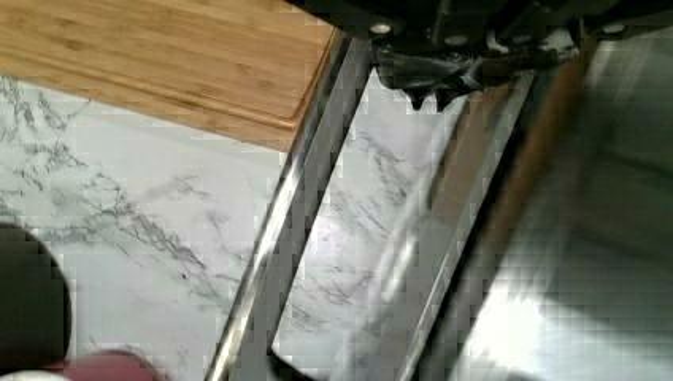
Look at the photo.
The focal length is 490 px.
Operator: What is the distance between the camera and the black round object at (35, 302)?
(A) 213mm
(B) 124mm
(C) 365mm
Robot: (C)
